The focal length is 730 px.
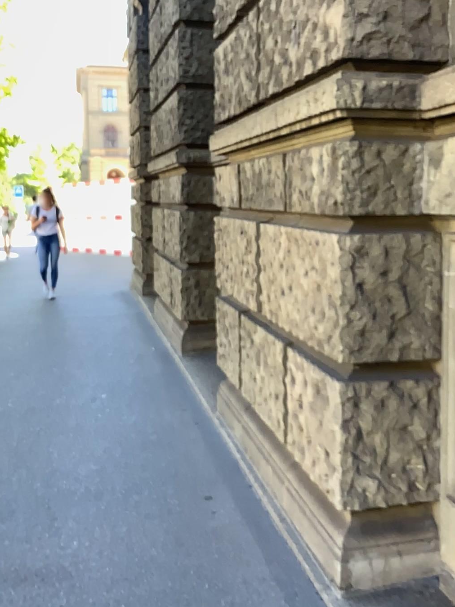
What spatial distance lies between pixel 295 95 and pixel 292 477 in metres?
1.58

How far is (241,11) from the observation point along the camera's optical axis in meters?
3.57

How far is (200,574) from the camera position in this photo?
2.81 m

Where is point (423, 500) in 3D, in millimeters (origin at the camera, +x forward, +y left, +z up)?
(2620, -700, -701)

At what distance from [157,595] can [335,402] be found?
3.12 ft

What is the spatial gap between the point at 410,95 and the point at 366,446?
1194 mm

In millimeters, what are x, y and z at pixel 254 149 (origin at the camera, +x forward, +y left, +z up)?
(3408, -130, 728)

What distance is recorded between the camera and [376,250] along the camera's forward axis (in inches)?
96.0

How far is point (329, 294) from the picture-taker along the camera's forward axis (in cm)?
253

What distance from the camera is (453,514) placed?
8.29 ft

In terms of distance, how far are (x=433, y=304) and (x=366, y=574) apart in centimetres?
97

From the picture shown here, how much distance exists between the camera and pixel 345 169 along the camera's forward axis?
237cm

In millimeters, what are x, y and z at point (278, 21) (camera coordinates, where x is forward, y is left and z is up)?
(2949, -211, 1170)

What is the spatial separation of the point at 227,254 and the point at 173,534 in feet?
5.40

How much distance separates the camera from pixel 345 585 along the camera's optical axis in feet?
8.52

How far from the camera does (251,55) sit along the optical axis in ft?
11.1

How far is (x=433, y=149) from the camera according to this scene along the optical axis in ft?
7.68

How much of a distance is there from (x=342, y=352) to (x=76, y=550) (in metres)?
1.43
